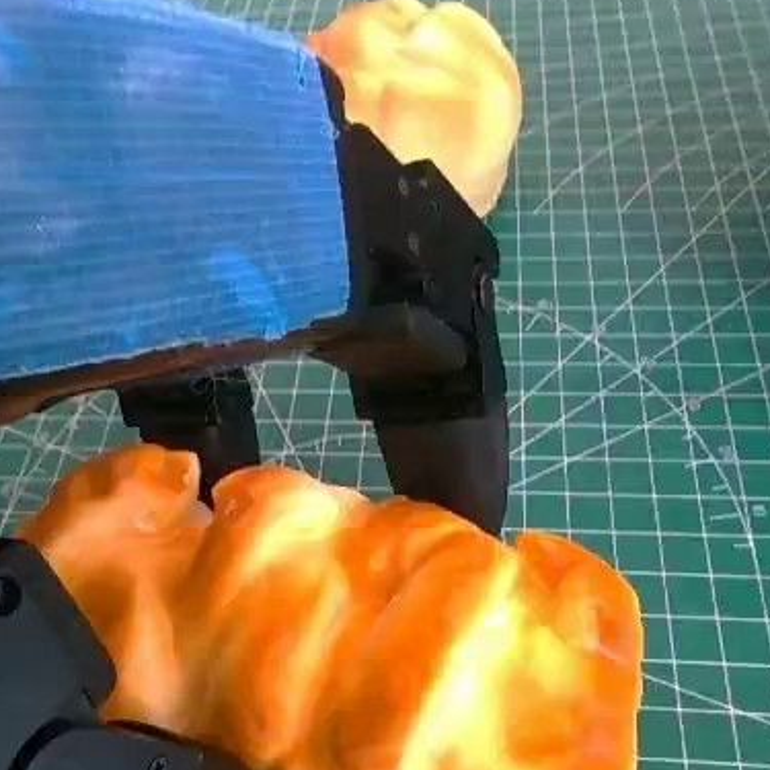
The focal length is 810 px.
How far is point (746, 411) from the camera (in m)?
0.191
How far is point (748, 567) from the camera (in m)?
0.170
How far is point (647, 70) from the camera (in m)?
0.273
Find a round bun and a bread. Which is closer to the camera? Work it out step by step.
Round bun: at (421, 85), depth: about 20.5 cm
Bread: at (395, 676), depth: about 10.7 cm
Comparison: 10.7 < 20.5
Answer: bread
